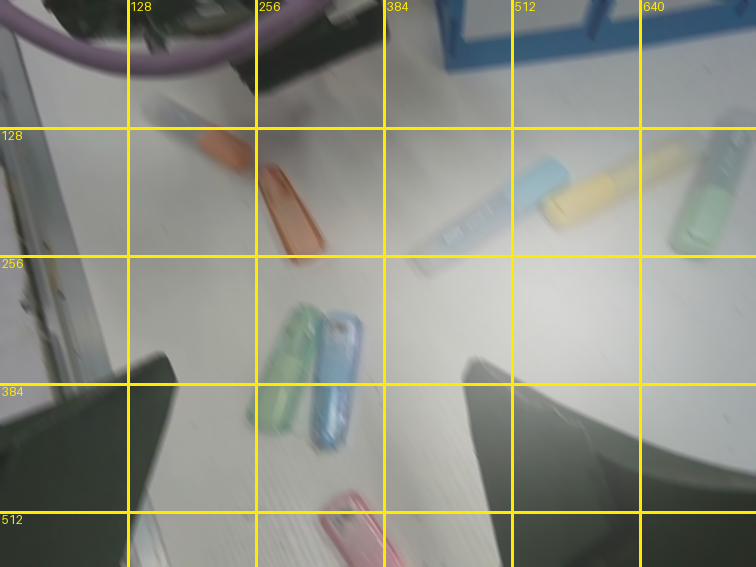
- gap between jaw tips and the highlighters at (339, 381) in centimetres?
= 16.3
